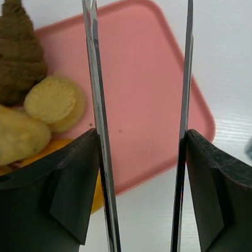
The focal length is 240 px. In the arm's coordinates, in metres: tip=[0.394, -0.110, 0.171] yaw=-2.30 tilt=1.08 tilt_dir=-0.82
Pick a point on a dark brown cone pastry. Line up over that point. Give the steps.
Dark brown cone pastry: at (15, 48)
Where the gripper would land: (127, 142)
Gap right in the picture ≈ -0.113 m
Gap up in the picture ≈ 0.088 m
Picture right, in the arm's axes = (cos(yaw), sin(yaw)) = (cos(-2.30), sin(-2.30)) = (-0.666, -0.746)
Picture up, in the arm's axes = (-sin(yaw), cos(yaw)) = (0.746, -0.666)
Move = gap right × picture right + gap up × picture up = -0.113 × (-0.666, -0.746) + 0.088 × (0.746, -0.666) = (0.141, 0.026) m
New position = tip + move = (0.394, -0.110) + (0.141, 0.026) = (0.535, -0.084) m
Distance to move = √(0.141² + 0.026²) = 0.143 m
Already lined up (within 0.02 m)? 0.143 ≥ 0.02, so no
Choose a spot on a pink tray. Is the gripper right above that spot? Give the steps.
Pink tray: at (139, 66)
Where the gripper would land: (127, 142)
Gap right in the picture ≈ 0.014 m
Gap up in the picture ≈ 0.097 m
Picture right, in the arm's axes = (cos(yaw), sin(yaw)) = (cos(-2.30), sin(-2.30)) = (-0.666, -0.746)
Picture up, in the arm's axes = (-sin(yaw), cos(yaw)) = (0.746, -0.666)
Move = gap right × picture right + gap up × picture up = 0.014 × (-0.666, -0.746) + 0.097 × (0.746, -0.666) = (0.063, -0.075) m
New position = tip + move = (0.394, -0.110) + (0.063, -0.075) = (0.457, -0.185) m
Distance to move = √(0.063² + (-0.075)²) = 0.098 m
Lined up (within 0.02 m)? 0.098 ≥ 0.02, so no
